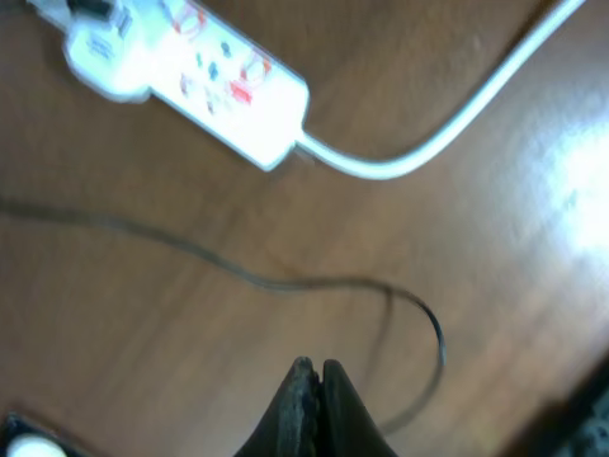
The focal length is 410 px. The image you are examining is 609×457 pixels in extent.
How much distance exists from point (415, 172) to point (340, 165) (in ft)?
0.195

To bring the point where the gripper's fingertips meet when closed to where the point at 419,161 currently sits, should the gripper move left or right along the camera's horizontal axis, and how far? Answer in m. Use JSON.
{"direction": "right", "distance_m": 0.086}

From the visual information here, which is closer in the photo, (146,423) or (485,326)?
(485,326)

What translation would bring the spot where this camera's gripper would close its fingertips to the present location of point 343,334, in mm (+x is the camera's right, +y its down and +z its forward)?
(30, 57, 260)

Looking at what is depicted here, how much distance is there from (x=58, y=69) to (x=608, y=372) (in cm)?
52.0

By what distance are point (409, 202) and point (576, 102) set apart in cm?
14.7

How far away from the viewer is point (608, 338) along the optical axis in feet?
1.119

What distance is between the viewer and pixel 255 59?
0.952 feet

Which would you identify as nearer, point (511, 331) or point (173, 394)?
point (511, 331)

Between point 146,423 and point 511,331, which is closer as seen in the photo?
point 511,331

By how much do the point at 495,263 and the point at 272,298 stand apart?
188mm

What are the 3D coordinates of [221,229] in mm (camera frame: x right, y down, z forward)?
(-68, 0, 342)

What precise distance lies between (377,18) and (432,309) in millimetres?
234

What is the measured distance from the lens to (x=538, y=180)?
31.7 cm

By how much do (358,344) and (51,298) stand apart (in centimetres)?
27.0

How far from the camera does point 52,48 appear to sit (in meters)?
0.323

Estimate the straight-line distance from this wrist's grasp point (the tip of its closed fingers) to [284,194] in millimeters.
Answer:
247

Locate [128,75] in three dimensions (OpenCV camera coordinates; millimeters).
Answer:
(-115, -100, 274)

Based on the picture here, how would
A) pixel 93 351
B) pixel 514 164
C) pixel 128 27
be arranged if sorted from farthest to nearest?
1. pixel 93 351
2. pixel 514 164
3. pixel 128 27

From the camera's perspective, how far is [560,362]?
34.9cm

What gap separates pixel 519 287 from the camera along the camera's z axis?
0.336 m

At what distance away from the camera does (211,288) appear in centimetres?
35.3

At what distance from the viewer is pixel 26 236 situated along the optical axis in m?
0.356

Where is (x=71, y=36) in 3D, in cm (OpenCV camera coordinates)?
(-14.6, -12.0, 26.2)

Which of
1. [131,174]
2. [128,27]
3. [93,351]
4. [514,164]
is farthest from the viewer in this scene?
[93,351]

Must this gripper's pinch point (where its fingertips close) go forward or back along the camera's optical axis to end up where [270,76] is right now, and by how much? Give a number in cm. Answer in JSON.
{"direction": "forward", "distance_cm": 19.6}

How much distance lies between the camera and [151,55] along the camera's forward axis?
0.279m
